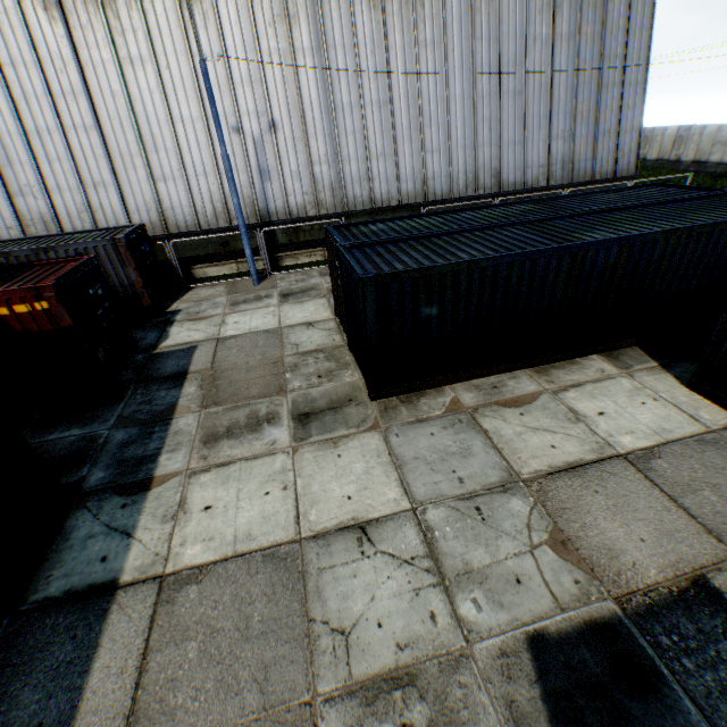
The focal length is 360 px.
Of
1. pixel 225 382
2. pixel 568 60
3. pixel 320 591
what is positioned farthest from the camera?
pixel 568 60

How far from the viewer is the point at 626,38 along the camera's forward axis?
742 inches

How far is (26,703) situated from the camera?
14.0 ft

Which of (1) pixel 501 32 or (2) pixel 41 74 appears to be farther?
(1) pixel 501 32

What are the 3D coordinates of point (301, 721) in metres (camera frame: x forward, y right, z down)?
(3.94, -0.67, 3.89)

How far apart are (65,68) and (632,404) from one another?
910 inches

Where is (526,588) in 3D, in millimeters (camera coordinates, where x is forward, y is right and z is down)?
(4879, 2188, 3026)

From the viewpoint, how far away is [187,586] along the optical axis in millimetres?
5258

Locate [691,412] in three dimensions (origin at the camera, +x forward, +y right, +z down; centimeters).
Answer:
(741, 668, 101)

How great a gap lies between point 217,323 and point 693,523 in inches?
523

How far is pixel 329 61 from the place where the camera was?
1656 cm

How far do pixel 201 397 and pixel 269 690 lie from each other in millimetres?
6574

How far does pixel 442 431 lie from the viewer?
24.7ft

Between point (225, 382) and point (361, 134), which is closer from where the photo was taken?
point (225, 382)

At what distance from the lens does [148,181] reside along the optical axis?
54.1ft

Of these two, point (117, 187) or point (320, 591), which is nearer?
point (320, 591)

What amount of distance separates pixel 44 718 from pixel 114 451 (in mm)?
4574

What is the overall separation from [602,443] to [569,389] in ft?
5.69

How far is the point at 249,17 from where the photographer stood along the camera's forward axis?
1550 cm

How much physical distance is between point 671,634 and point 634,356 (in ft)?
22.4

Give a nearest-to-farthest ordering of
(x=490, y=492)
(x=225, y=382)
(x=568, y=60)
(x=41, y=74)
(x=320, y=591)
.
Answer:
(x=320, y=591) → (x=490, y=492) → (x=225, y=382) → (x=41, y=74) → (x=568, y=60)

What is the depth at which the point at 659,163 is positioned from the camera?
3616cm

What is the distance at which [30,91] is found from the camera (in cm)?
1477
